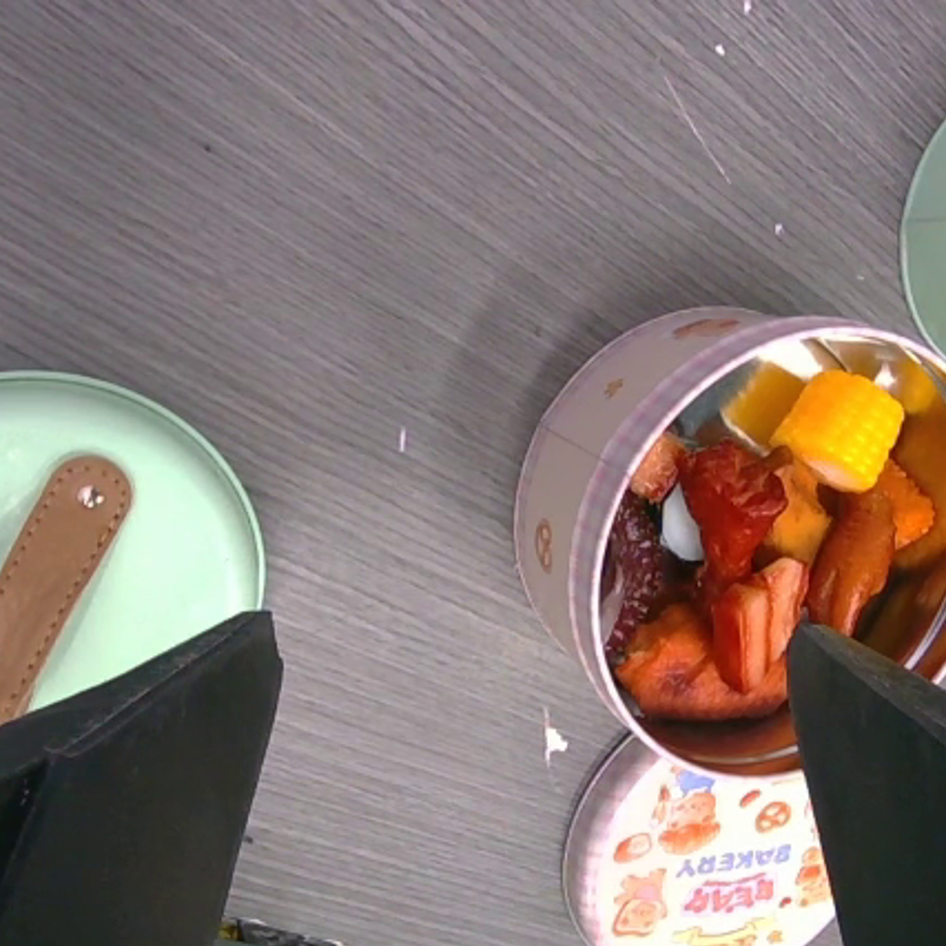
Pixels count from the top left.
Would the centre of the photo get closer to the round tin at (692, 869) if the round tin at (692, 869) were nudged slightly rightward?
no
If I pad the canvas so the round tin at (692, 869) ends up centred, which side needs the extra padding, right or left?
right
